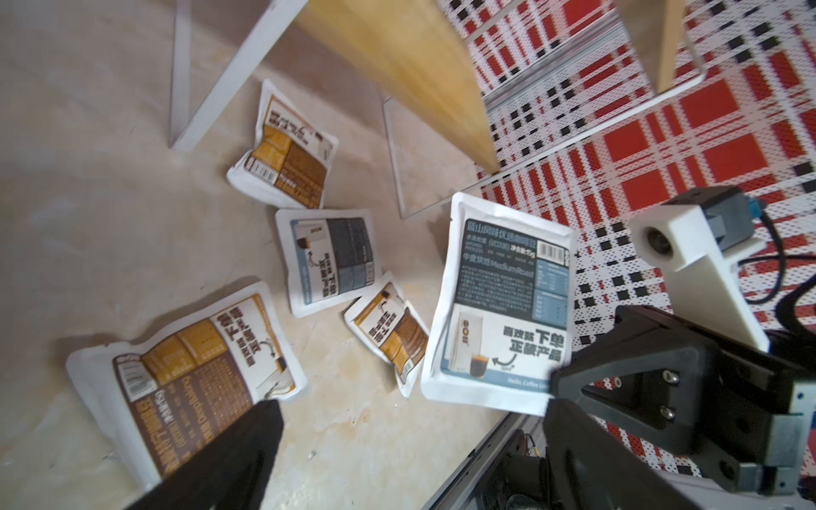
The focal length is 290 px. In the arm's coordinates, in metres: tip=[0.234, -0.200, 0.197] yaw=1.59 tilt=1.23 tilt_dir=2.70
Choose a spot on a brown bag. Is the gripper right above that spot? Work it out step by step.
Brown bag: at (189, 366)
Where the gripper would land: (216, 424)
Offset right in the image ≈ -0.024 m
Offset up in the image ≈ 0.029 m
Image right, in the arm's axes = (cos(yaw), sin(yaw)) = (cos(1.59), sin(1.59)) = (-0.019, 1.000)
Image up, in the arm's axes = (-sin(yaw), cos(yaw)) = (-1.000, -0.019)
Move = offset right × image right + offset up × image up = -0.024 × (-0.019, 1.000) + 0.029 × (-1.000, -0.019) = (-0.029, -0.025) m
New position = tip + move = (0.234, -0.200) + (-0.029, -0.025) = (0.205, -0.225) m
Distance to move = √((-0.029)² + (-0.025)²) = 0.038 m
Lined up (within 0.02 m)? 0.038 ≥ 0.02, so no
